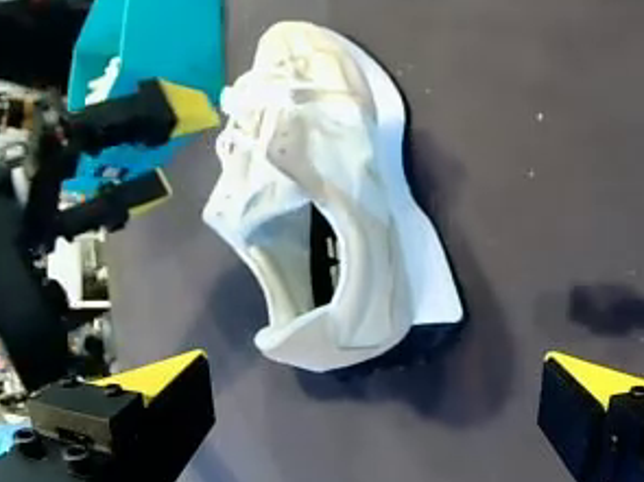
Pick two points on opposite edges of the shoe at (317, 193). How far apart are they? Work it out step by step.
Actual size ≈ 13.8 cm
Edge pixels: (207, 226), (404, 169)
Size in pixels = √((404 − 207)² + (226 − 169)²) = 205 px
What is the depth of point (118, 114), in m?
0.174
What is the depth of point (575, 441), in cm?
8.5
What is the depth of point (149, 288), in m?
0.667
